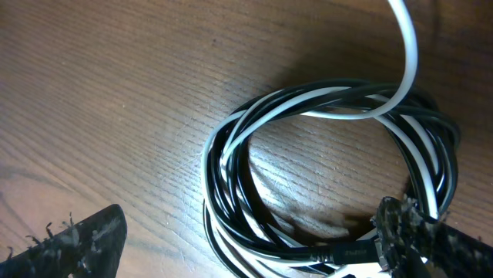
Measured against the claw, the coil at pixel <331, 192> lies right.
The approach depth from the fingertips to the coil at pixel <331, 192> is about 41 millimeters.
